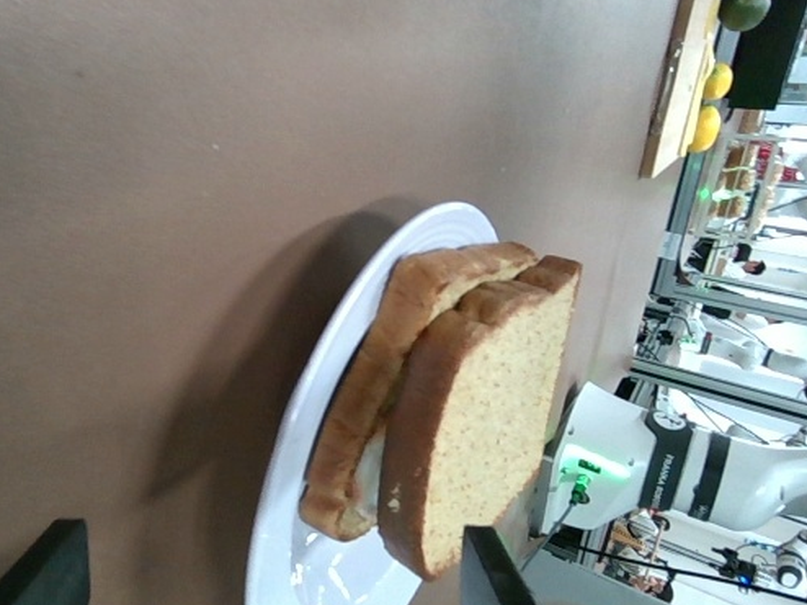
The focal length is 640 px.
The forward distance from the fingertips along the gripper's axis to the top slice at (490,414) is 0.08 m.
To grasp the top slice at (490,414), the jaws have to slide right.
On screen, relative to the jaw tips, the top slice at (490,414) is higher.
